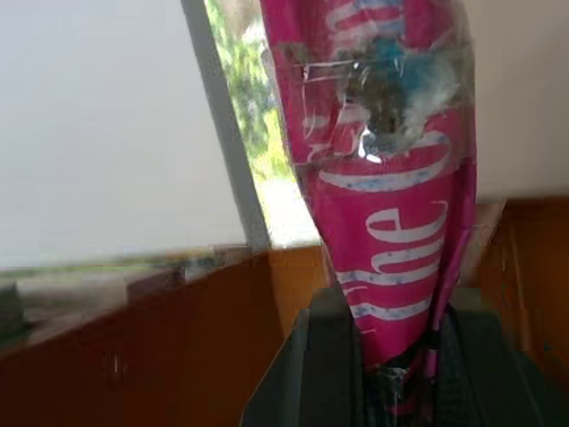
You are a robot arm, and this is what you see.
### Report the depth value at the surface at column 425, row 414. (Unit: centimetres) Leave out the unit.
7.4

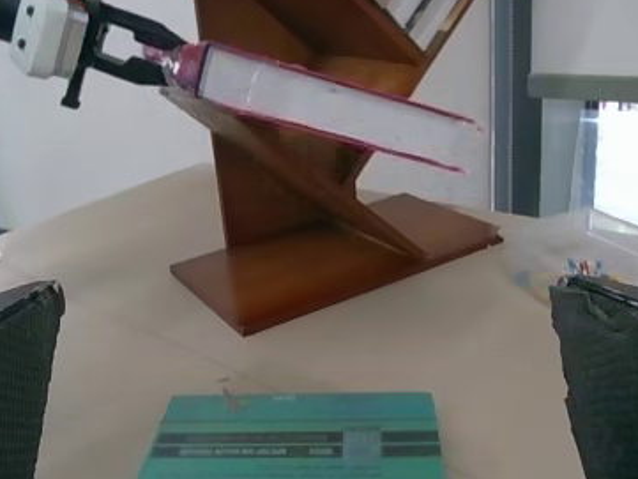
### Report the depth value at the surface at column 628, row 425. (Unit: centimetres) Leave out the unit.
8.5

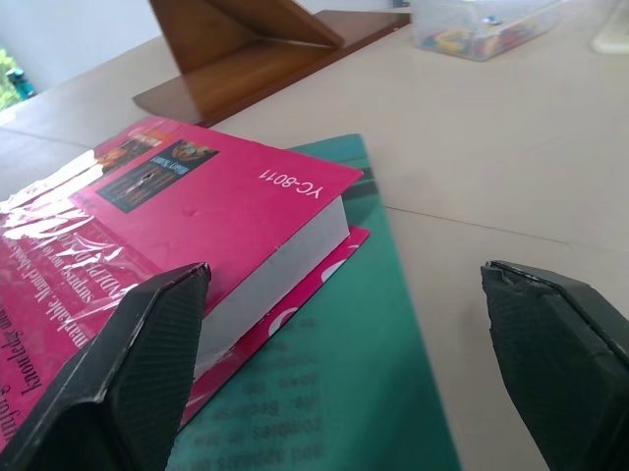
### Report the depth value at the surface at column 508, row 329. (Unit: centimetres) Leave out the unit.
8.6

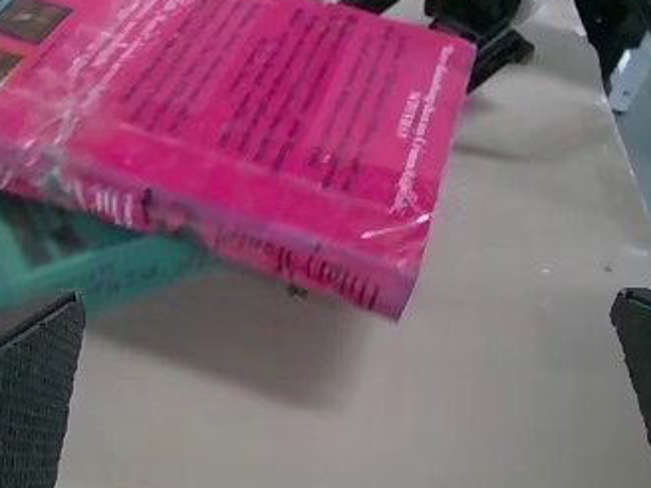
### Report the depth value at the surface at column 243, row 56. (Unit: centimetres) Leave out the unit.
33.1

